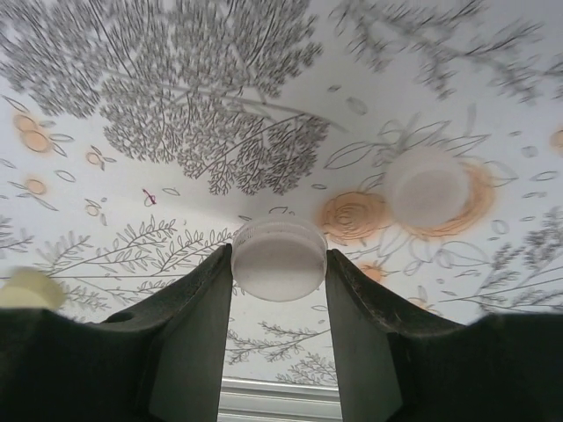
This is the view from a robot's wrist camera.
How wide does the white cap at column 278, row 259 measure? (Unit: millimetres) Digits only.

37

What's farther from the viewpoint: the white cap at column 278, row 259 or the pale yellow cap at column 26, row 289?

pale yellow cap

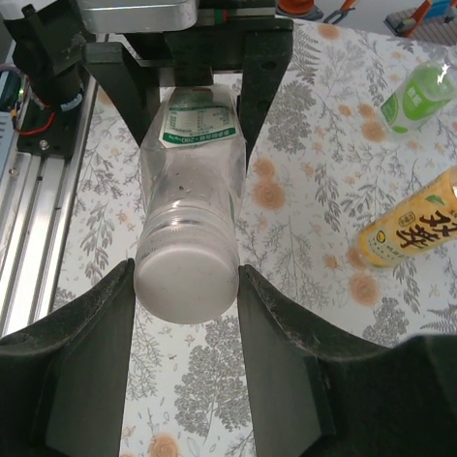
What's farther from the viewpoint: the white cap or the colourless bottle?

colourless bottle

